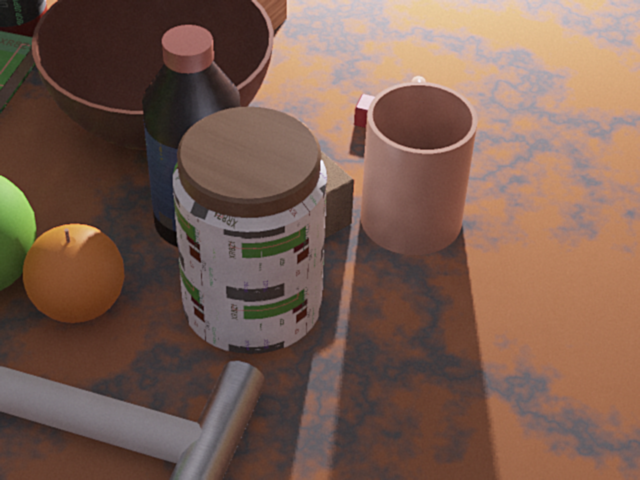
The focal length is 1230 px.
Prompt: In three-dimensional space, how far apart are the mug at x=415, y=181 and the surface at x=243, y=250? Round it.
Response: Roughly 14cm

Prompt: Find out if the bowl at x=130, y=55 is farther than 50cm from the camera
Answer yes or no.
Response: Yes

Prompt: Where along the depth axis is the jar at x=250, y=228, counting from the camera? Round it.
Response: Roughly 68cm

